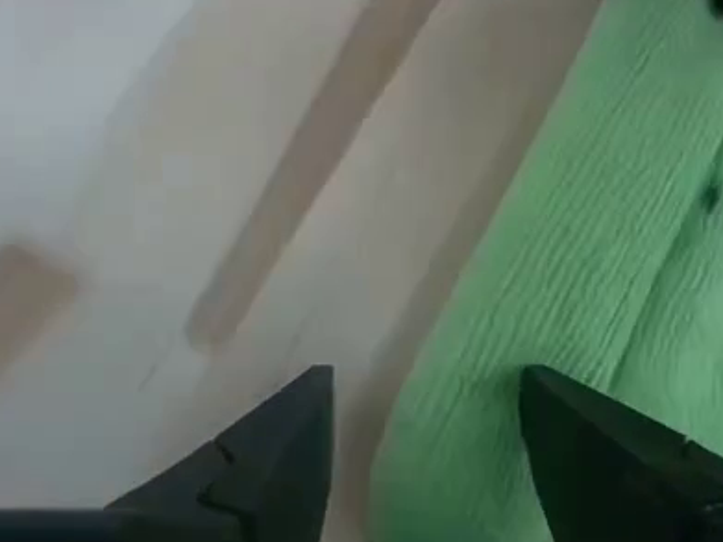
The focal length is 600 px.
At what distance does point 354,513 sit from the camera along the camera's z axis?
0.385ft

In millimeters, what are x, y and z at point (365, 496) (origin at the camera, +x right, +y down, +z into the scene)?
(1, 45, 118)

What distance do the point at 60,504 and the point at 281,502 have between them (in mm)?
61

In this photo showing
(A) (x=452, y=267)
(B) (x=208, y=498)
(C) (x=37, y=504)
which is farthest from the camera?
(A) (x=452, y=267)

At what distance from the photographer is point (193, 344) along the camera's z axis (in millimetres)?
118

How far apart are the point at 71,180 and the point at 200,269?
0.03 m

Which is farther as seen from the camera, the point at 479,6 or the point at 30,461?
the point at 479,6

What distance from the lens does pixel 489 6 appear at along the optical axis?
0.482ft

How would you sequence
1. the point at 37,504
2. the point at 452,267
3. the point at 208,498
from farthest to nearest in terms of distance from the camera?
the point at 452,267 → the point at 37,504 → the point at 208,498

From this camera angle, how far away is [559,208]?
12.1 cm

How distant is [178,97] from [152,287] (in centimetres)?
4.0

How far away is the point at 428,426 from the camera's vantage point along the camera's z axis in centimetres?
11.1

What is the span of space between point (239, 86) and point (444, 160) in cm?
4.8

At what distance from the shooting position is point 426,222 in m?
0.13

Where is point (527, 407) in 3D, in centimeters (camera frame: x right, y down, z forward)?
(2.9, 2.4, 10.3)

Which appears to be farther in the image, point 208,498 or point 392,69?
point 392,69

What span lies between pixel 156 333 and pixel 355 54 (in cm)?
7.6

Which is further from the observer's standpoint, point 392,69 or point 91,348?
point 392,69

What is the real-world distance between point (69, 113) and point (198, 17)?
35mm

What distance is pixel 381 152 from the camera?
135mm

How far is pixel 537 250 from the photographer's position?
0.389ft

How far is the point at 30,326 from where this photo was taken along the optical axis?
0.11 meters

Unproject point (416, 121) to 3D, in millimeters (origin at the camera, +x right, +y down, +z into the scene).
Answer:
(13, -34, 138)
